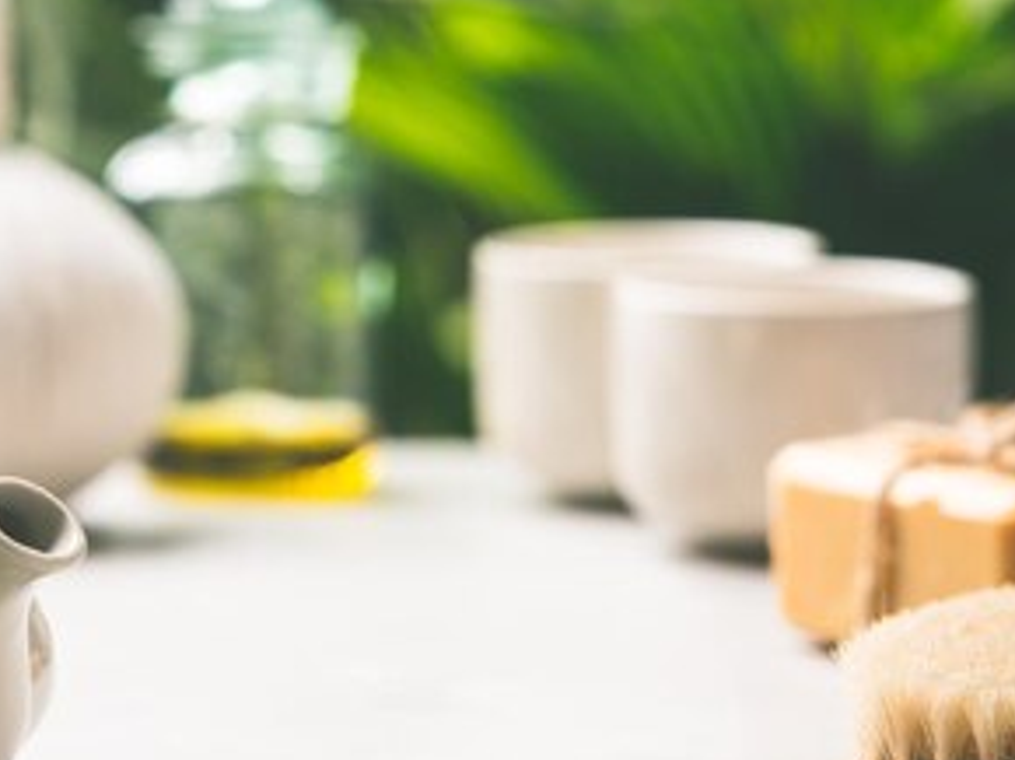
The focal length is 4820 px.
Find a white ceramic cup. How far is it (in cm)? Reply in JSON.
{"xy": [771, 376], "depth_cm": 100.7}
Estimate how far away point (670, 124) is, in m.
1.365
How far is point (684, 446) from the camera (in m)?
1.017
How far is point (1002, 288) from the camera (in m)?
1.428
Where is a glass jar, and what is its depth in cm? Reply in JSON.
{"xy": [257, 197], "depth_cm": 114.1}
